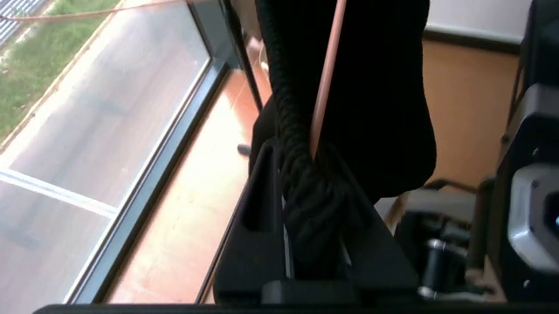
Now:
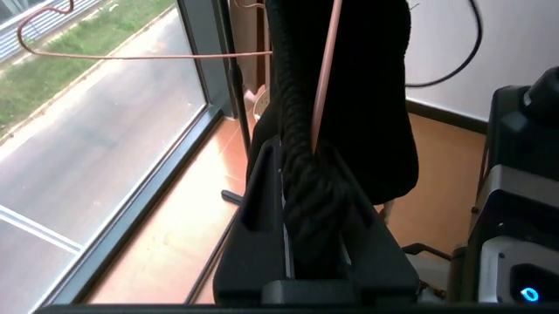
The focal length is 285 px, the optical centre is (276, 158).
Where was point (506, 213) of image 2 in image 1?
[542, 138]
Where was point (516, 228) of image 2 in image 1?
[554, 153]
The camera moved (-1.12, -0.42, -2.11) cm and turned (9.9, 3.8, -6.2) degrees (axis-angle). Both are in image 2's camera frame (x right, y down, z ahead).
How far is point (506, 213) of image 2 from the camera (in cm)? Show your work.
Same point in image 1: (542, 138)
Lens distortion: small
Corrected for the turn = (542, 138) rotated by (-9.9, -3.8, 6.2) degrees = (509, 214)
Disparity in x = 509 - 506 = 3 px, too small to triangulate
Depth by eye ≈ 45.7 cm
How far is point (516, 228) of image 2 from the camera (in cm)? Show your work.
Same point in image 1: (554, 153)
Lens distortion: small
Corrected for the turn = (554, 153) rotated by (-9.9, -3.8, 6.2) degrees = (521, 229)
Disparity in x = 521 - 516 = 5 px, too small to triangulate
Depth by eye ≈ 44.7 cm
